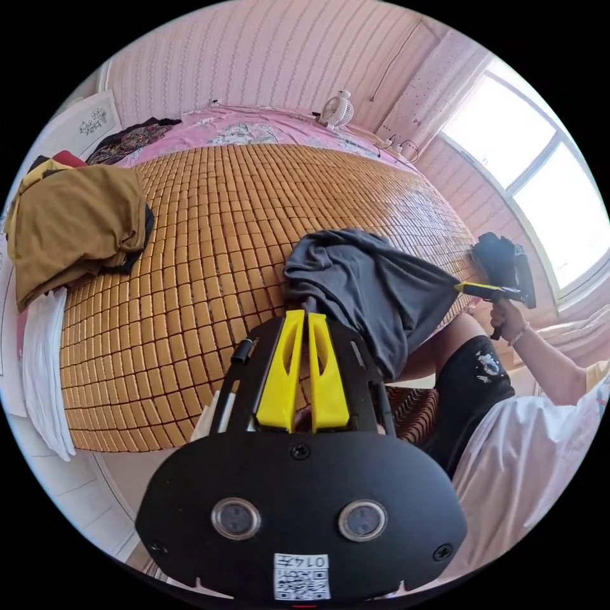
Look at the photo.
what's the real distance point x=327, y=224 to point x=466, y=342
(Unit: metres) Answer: 0.491 m
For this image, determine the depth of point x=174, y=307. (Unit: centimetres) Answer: 23.6 cm
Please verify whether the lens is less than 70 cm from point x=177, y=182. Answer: yes
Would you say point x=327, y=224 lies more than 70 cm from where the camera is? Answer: no
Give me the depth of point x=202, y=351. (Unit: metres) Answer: 0.227 m
